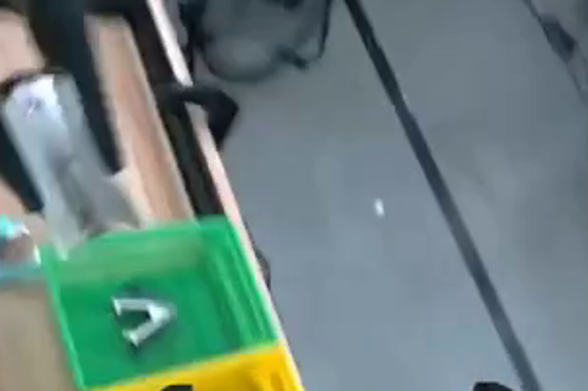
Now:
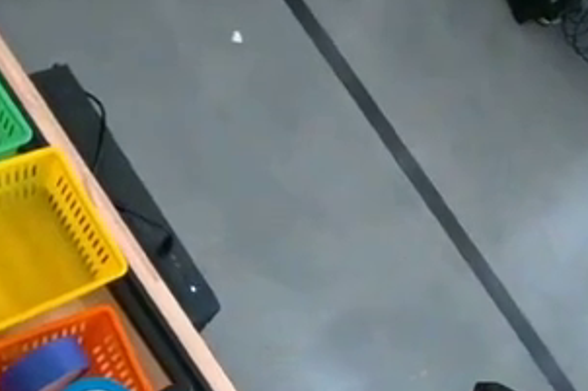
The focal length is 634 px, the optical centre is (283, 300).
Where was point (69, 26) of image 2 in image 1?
[231, 165]
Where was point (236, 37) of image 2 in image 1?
[382, 209]
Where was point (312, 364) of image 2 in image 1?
out of view
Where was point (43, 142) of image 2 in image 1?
[274, 343]
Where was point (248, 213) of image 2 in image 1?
[356, 376]
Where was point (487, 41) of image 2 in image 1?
out of view
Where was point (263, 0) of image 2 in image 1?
[409, 176]
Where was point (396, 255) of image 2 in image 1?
out of view
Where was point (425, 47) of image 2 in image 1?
[552, 248]
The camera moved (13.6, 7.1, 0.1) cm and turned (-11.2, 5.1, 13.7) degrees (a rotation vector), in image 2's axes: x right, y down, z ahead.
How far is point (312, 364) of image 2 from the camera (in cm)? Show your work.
In image 1: out of view, so can't triangulate
Estimated depth: about 155.9 cm
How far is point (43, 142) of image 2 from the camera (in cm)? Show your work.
In image 1: (274, 343)
Lens distortion: small
With the camera's turn undone = (274, 343) rotated by (11.2, -5.1, -13.7) degrees = (213, 227)
Disparity in x = 213 - 43 = 170 px
Pixels from centre = 213 - 283 = -70 px
Depth = (focal length * move right - pixels from centre * move ahead) / disparity = (634 * 13.6 - (-70) * 0.1) / 170 = (8622.4 - (-7)) / 170 = 8629.4 / 170 = 50.8 cm
